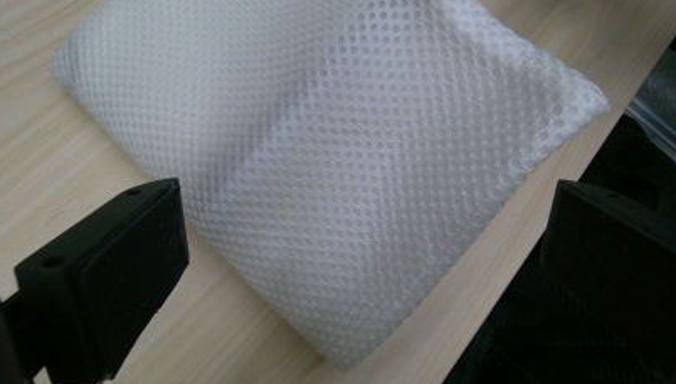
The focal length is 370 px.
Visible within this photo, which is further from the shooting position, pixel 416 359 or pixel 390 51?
pixel 416 359

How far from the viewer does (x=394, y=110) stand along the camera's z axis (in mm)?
143

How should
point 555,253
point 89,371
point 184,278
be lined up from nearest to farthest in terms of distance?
point 89,371 → point 555,253 → point 184,278

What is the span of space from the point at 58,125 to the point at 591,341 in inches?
11.86

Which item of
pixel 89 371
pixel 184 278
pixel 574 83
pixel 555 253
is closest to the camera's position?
pixel 89 371

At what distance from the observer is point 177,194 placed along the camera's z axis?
0.088m

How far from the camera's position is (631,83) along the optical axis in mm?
235

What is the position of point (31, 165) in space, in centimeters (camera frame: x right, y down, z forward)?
(-14.3, -1.2, 16.8)

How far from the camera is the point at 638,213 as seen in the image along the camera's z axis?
0.073m

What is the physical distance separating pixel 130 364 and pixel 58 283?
0.394ft

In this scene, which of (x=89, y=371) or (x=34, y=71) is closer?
(x=89, y=371)

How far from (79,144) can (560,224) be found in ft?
0.657

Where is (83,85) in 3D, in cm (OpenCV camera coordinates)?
(-11.9, -5.0, 16.8)

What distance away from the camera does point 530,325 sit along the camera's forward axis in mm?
209

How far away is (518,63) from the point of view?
13.2 cm

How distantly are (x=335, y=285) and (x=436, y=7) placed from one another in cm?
11.4

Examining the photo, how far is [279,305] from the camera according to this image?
0.494 feet

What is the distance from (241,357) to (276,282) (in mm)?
40

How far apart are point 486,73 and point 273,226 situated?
0.334ft

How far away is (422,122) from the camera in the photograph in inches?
5.52

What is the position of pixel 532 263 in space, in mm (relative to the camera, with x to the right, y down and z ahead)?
(111, 41, 207)

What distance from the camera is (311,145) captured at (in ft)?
0.485

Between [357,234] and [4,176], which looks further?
[4,176]
